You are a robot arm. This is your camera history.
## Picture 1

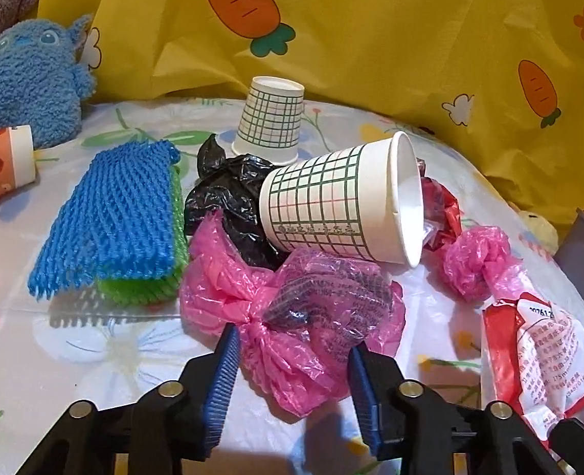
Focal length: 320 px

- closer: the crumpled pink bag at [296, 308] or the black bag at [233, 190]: The crumpled pink bag.
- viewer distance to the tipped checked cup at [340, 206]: 12.7 centimetres.
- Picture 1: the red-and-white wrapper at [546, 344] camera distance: 9.1 centimetres.
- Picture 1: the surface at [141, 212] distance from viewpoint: 13.8 centimetres.
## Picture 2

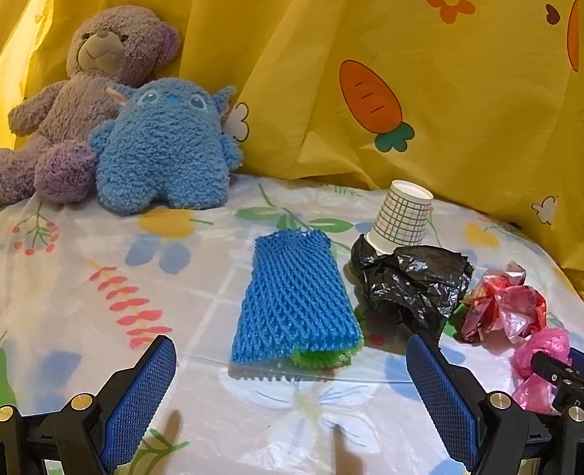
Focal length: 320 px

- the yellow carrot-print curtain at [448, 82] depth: 38.8 centimetres.
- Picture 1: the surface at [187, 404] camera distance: 7.1 centimetres.
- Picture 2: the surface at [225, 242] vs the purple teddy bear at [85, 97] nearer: The surface at [225, 242].
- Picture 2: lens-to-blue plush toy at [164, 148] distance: 32.9 centimetres.
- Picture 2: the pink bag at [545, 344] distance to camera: 18.3 centimetres.
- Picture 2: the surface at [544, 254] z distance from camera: 41.8 centimetres.
